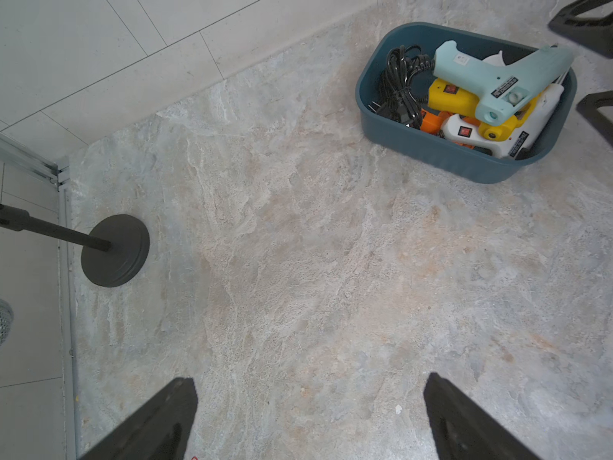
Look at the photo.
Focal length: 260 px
Estimate depth: point (533, 114). Round it.
13 inches.
How far apart are point (436, 258) and point (360, 295) in real space, point to point? Round it.
4 inches.
Please verify whether the lens is less than 7 inches from point (271, 334). Yes or no?
No.
What distance separates point (454, 170) from the camera? Round it.
14 inches.
Distance of point (389, 341) from the lens? Round it.
12 inches.
From this vantage point, how far off is point (436, 258)? Round it.
13 inches.
